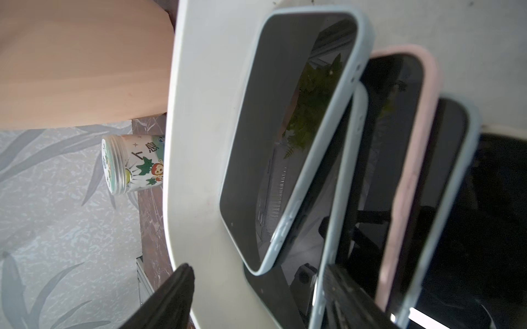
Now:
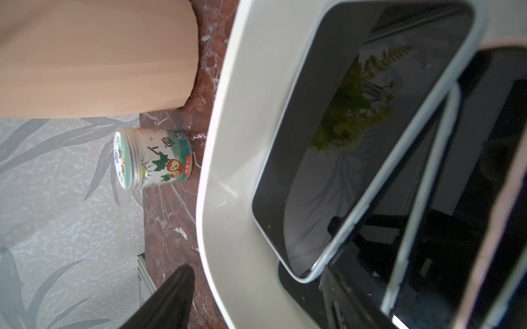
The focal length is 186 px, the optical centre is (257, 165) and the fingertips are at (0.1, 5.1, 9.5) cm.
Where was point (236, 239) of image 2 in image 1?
[205, 238]
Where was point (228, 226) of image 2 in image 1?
[197, 225]
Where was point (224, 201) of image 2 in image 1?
[191, 201]
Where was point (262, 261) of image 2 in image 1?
[230, 259]
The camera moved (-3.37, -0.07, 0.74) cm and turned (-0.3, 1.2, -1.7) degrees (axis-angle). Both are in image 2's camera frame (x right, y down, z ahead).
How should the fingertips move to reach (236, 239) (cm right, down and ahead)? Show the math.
Match in image 1: (205, 238)
Lens distortion: small
With the camera's turn undone = (205, 238) rotated by (0.3, -1.2, 1.7) degrees = (199, 236)
Disparity in x = 199 − 236 = -37 px
Pixels from centre = 199 − 257 = -58 px
Depth = (focal length × move right − pixels from centre × move ahead) ÷ disparity = (186 × (-3.37) − (-58) × 0.74) ÷ (-37) = (-626.82 − (-42.92)) ÷ (-37) = -583.9 ÷ (-37) = 15.8 cm
Right of the camera ≈ -1.8 cm
Down from the camera ≈ 5.9 cm
Offset = (right, down, depth) − fingertips = (-1.8, 5.9, 15.8) − (0.1, 5.1, 9.5) = (-1.9, 0.8, 6.3) cm
Would closing now pinch that exact spot? no
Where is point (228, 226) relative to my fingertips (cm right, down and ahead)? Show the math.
Match in image 1: (197, 225)
Lens distortion: small
With the camera's turn undone = (197, 225) rotated by (0.3, -1.2, 1.7) degrees = (191, 222)
Disparity in x = 191 − 228 = -37 px
Pixels from centre = 191 − 257 = -66 px
Depth = (focal length × move right − pixels from centre × move ahead) ÷ disparity = (186 × (-3.37) − (-66) × 0.74) ÷ (-37) = (-626.82 − (-48.84)) ÷ (-37) = -577.98 ÷ (-37) = 15.6 cm
Right of the camera ≈ -2.4 cm
Down from the camera ≈ 4.8 cm
Offset = (right, down, depth) − fingertips = (-2.4, 4.8, 15.6) − (0.1, 5.1, 9.5) = (-2.5, -0.3, 6.1) cm
Would closing now pinch that exact spot? no
